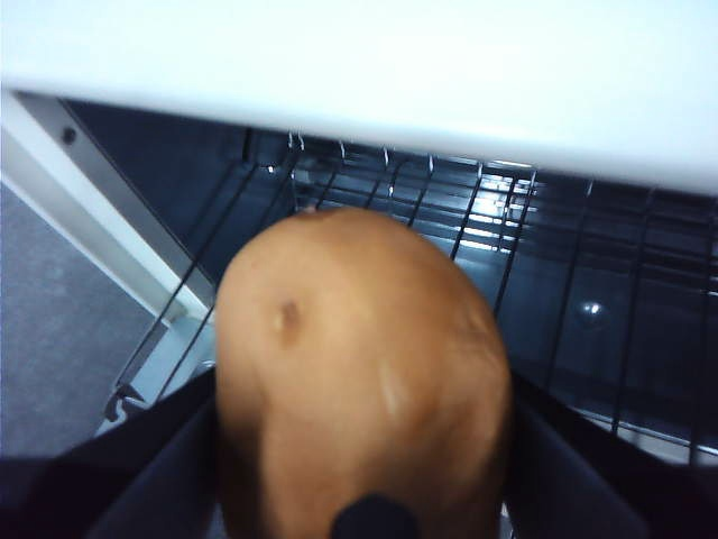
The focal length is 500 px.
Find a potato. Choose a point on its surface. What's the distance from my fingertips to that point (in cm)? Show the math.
Where the fingertips would meet: at (367, 365), depth ≈ 13.4 cm
Potato: at (359, 381), depth ≈ 7.5 cm
Forward = object depth − fingertip depth = 7.5 − 13.4 = -5.9 cm
Right of the fingertips ≈ -0.1 cm
Down from the fingertips ≈ -0.9 cm
Total distance = √(forward² + right² + down²) = √((-5.9)² + (-0.1)² + (-0.9)²) = 6.0 cm
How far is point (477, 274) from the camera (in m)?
0.255
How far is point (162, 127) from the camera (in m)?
0.192
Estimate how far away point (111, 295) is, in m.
0.335
